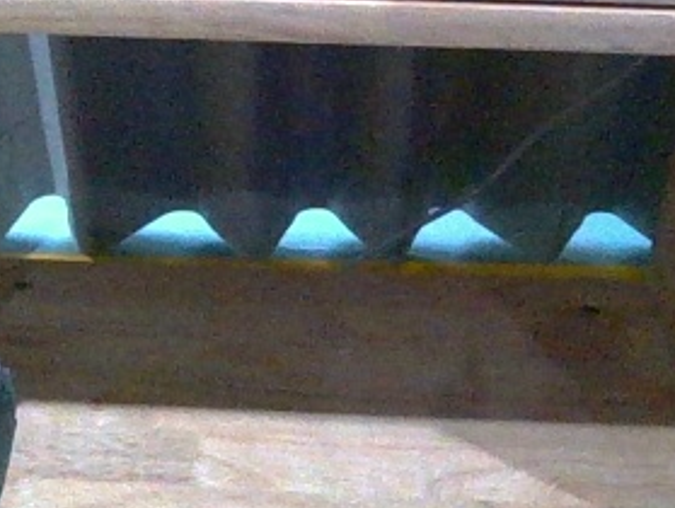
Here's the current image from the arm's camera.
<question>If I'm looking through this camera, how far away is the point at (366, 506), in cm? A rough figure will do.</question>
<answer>I'd say 62 centimeters.</answer>
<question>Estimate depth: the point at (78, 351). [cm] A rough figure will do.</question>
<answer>Roughly 73 centimeters.</answer>
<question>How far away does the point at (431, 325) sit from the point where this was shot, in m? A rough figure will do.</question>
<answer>Roughly 0.78 meters from the viewpoint.</answer>
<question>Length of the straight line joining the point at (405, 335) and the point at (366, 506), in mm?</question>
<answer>approx 174 millimeters</answer>
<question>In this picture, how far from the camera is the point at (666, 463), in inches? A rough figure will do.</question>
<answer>About 26 inches.</answer>
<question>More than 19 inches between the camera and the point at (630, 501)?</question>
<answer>Yep.</answer>
